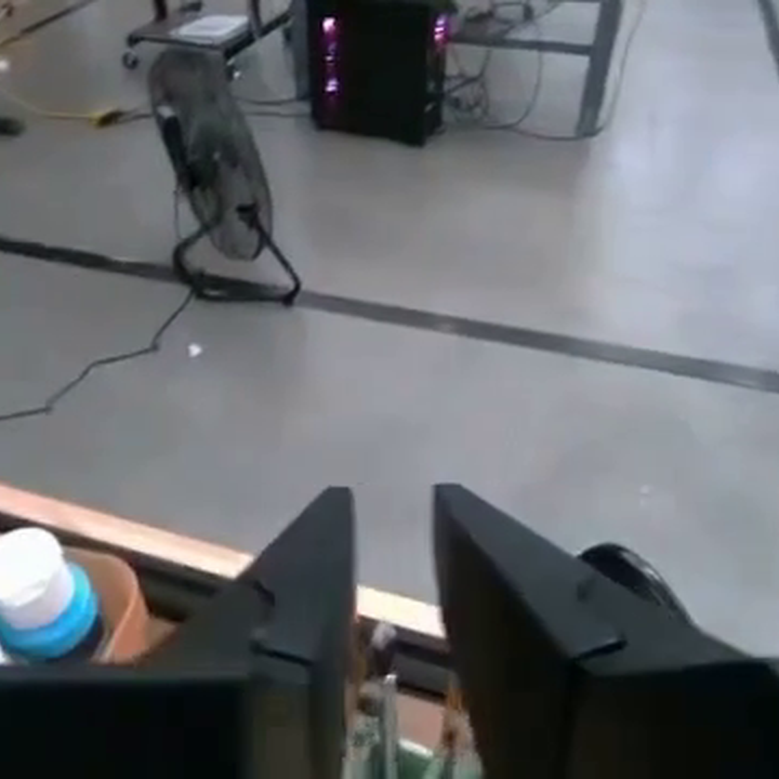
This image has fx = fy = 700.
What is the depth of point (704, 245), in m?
2.02
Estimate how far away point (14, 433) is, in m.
1.53
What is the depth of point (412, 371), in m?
1.65
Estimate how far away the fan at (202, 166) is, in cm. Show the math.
Physical size ≈ 62.2 cm
Edges: (165, 50), (245, 299)
Apparent size = √((245 - 165)² + (299 - 50)²) = 262 px
Distance from the camera = focal length · physical size / apparent size = 700 · 62.2 / 262 = 166.2 cm
